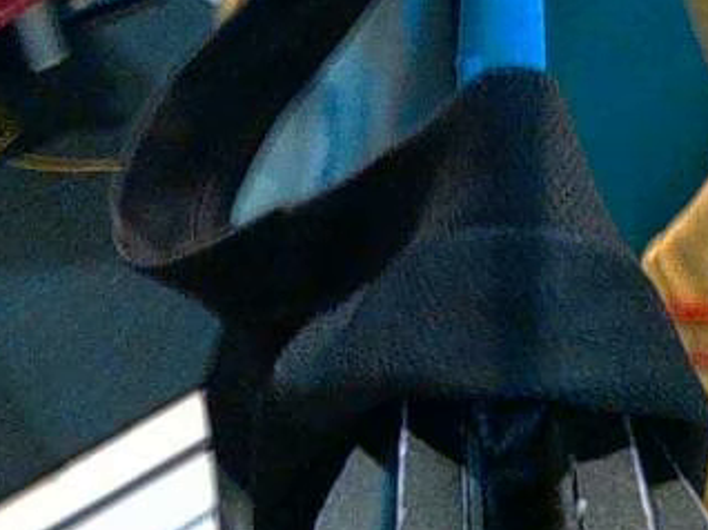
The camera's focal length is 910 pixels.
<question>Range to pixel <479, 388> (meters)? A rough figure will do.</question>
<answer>Depth: 0.08 m.</answer>
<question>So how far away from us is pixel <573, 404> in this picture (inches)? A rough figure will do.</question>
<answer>Close to 3 in.</answer>
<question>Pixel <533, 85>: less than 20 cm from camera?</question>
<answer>Yes</answer>
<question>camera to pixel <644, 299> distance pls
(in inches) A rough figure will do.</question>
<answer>Around 3 in.</answer>
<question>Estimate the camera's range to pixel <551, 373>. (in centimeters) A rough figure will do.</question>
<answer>Somewhere near 8 cm.</answer>
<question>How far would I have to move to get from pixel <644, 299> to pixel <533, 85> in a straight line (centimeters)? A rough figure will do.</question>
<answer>approx 3 cm</answer>
